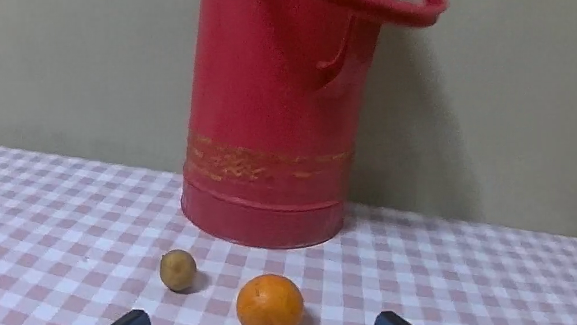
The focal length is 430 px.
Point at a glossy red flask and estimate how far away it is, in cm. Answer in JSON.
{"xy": [291, 55], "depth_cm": 28.5}
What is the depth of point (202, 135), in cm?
34.0
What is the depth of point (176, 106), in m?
0.47
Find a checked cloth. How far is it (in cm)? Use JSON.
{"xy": [448, 285], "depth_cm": 32.6}
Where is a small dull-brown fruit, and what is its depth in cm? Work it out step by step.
Pixel: (178, 270)
Opposite edges: (178, 249), (178, 293)
Size in the image = 293 - 249 = 44 px
Physical size ≈ 2.9 cm
Depth = focal length · physical size / size in the image = 430 · 2.9 / 44 = 28.3 cm
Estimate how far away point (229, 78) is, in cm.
30.5
